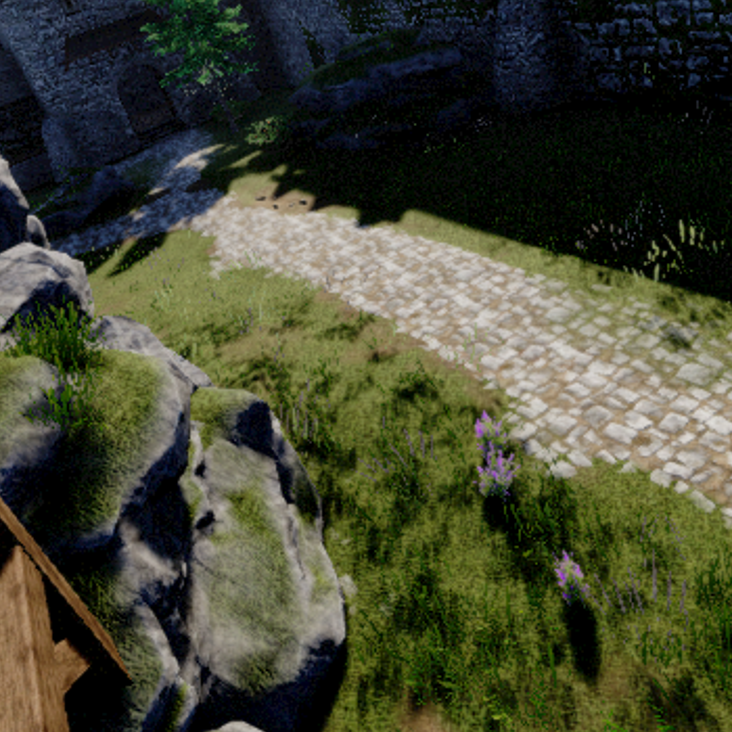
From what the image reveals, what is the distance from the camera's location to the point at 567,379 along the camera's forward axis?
35.3 ft

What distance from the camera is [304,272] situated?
55.0 ft

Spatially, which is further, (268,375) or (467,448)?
(268,375)

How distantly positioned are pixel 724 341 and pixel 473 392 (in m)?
3.98

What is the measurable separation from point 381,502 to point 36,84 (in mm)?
33310

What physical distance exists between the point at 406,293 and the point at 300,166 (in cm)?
1235

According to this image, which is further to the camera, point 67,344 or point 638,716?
point 67,344

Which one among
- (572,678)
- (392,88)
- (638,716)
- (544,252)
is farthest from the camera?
(392,88)

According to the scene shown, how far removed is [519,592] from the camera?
26.6ft

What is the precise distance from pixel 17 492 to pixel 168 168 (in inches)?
1039

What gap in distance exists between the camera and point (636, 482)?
28.9ft

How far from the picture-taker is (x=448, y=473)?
32.4 ft

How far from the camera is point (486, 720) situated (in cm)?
717

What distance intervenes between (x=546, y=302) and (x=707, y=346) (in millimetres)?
3048

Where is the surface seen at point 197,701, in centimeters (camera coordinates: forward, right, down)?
(646, -150, 294)

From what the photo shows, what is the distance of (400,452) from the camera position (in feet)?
32.6

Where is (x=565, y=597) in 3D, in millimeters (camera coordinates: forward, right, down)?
(7681, 2193, 2465)

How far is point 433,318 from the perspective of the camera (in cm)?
1335

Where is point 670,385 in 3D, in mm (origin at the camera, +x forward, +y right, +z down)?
(10017, 4540, 240)

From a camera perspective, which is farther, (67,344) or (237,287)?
(237,287)

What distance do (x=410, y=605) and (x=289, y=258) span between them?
1127 centimetres

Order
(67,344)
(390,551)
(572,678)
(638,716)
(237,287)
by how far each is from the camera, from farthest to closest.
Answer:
1. (237,287)
2. (390,551)
3. (67,344)
4. (572,678)
5. (638,716)

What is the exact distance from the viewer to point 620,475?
29.4ft
